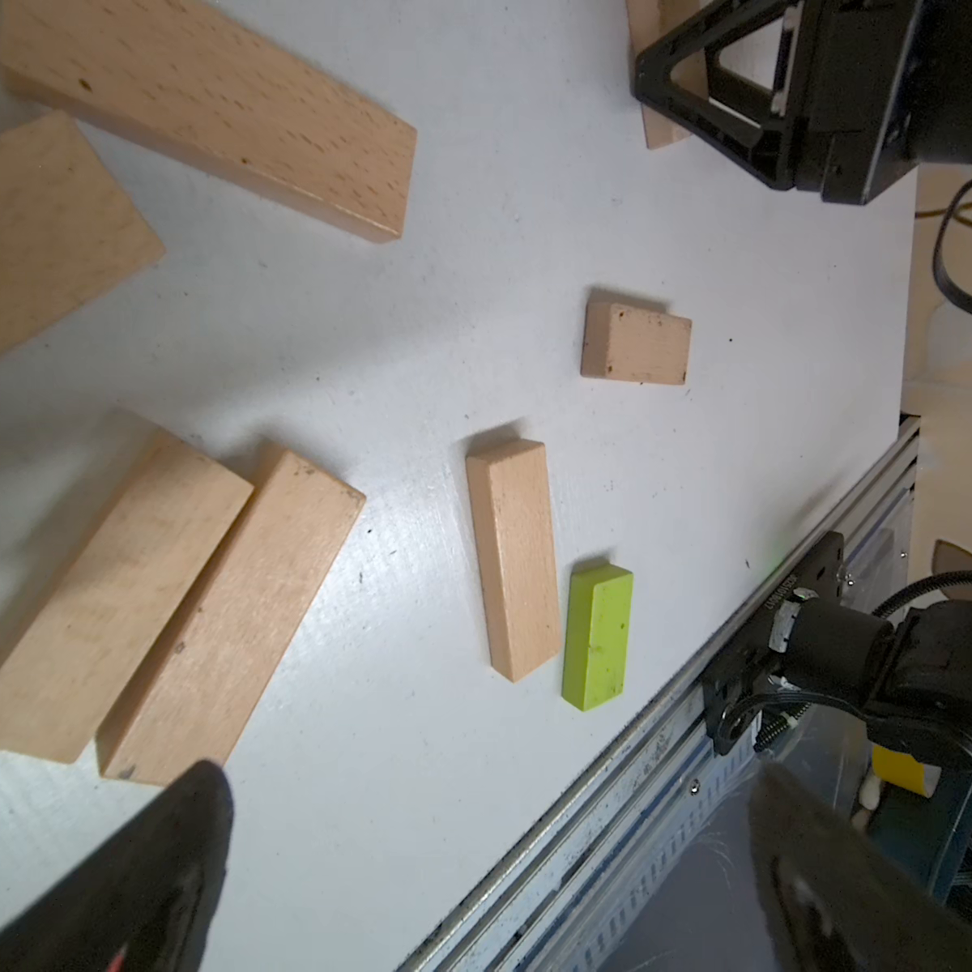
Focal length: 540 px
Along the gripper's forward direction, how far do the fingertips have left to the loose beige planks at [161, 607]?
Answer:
0.044 m
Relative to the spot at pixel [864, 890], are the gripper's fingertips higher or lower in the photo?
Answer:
higher
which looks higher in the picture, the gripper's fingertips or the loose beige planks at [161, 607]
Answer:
the loose beige planks at [161, 607]
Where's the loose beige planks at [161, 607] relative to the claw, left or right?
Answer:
left
